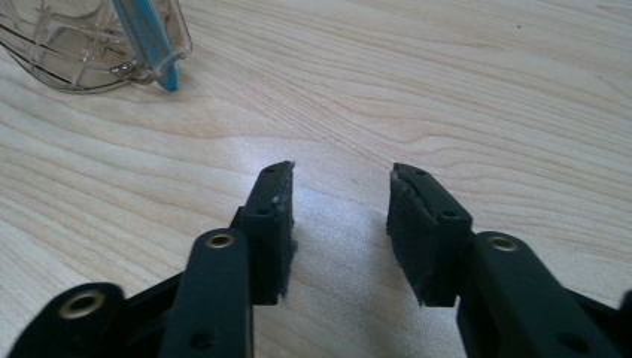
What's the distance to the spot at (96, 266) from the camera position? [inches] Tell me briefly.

In camera coordinates, the spot at (96, 266) has a depth of 4.2 inches.

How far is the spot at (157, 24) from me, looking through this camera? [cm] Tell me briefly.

The distance between the lens and the spot at (157, 24) is 11.9 centimetres.

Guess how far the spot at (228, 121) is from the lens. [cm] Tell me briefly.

Measured from the camera, the spot at (228, 121) is 14.0 centimetres away.

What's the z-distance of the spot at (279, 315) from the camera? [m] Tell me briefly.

Looking through the camera, the spot at (279, 315) is about 0.099 metres away.

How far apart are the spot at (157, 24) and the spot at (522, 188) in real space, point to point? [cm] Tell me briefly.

The 3D distance between the spot at (157, 24) and the spot at (522, 188) comes to 14.9 centimetres.

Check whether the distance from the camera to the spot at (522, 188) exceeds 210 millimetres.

no

